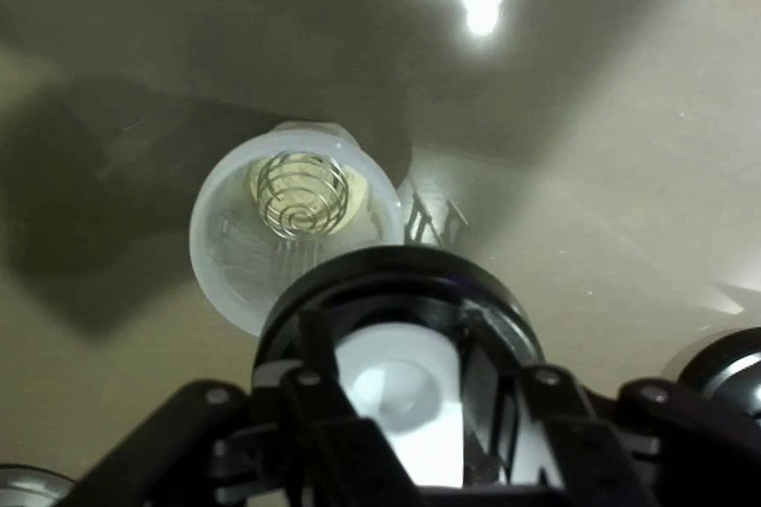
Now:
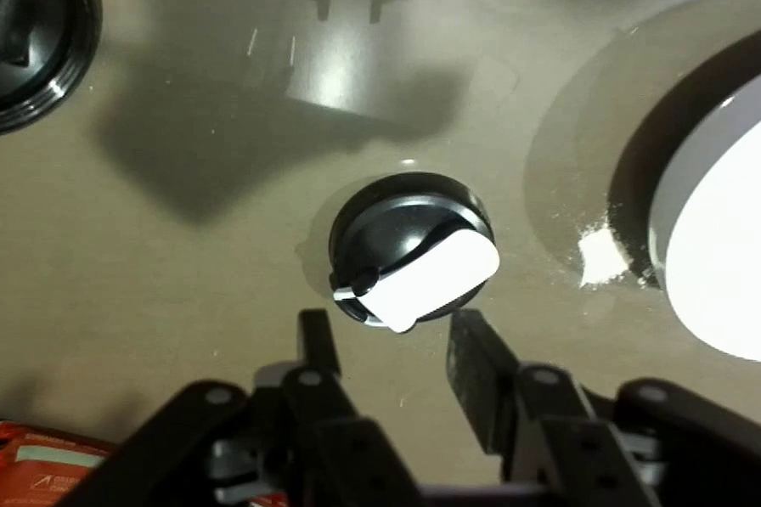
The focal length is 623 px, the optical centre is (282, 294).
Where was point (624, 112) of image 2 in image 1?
out of view
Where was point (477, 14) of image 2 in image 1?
out of view
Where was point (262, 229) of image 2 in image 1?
[613, 377]
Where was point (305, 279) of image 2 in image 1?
hidden
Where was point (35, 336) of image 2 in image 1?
hidden
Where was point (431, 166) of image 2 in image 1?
out of view
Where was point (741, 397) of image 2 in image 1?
out of view
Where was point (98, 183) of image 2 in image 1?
hidden
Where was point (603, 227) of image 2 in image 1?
out of view
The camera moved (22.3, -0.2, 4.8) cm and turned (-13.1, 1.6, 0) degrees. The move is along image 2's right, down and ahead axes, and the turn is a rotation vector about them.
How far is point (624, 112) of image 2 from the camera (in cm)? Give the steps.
In image 1: out of view, so can't triangulate
Depth: about 32.3 cm
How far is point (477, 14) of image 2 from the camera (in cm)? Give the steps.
In image 1: out of view, so can't triangulate
Depth: about 30.0 cm
